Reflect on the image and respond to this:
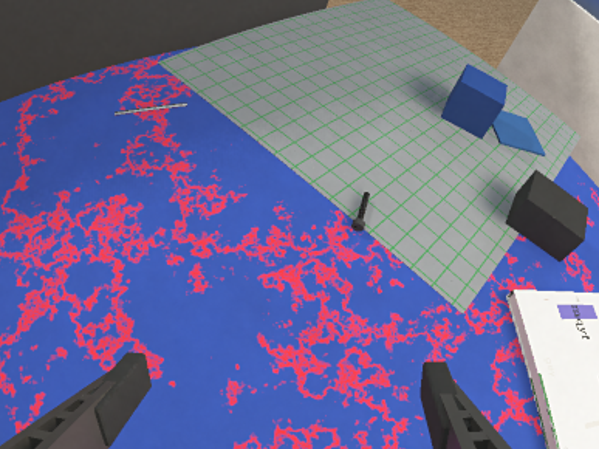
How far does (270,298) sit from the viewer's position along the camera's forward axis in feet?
1.11

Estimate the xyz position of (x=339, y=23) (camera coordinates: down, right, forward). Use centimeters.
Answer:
(-30.7, 5.3, 63.8)

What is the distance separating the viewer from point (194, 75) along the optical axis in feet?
1.60

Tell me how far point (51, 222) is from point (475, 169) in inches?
17.39

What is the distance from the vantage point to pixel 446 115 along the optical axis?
1.748 feet

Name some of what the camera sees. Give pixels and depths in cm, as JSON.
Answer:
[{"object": "bolt", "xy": [359, 220], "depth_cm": 38.8}, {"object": "tile", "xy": [516, 133], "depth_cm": 55.9}, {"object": "cube", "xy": [475, 101], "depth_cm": 50.1}, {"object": "book", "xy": [598, 372], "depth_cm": 33.9}, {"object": "box", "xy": [548, 215], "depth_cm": 40.8}]

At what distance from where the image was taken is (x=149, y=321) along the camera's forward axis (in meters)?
0.31

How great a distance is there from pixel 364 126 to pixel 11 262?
0.38m

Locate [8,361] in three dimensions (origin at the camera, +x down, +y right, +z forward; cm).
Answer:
(8.8, -21.1, 26.5)

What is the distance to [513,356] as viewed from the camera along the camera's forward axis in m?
0.35

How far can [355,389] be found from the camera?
0.31 m

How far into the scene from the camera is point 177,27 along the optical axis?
78.7cm

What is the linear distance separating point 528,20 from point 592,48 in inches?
6.71

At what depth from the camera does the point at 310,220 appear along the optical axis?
15.46 inches
